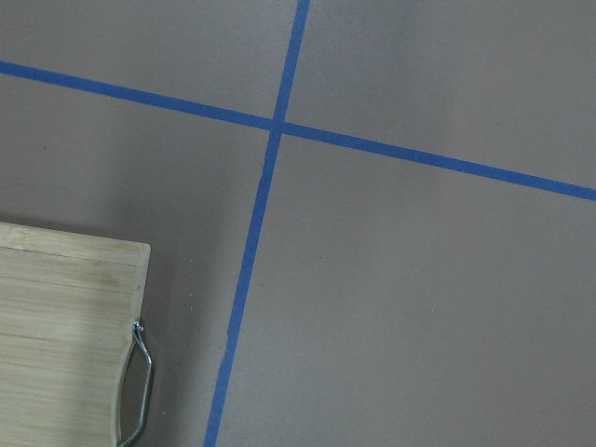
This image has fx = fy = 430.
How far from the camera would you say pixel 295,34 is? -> 378 mm
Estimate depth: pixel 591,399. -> 384 mm
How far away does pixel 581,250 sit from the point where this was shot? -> 387 mm
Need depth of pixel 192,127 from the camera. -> 370 mm
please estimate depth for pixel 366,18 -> 382 mm
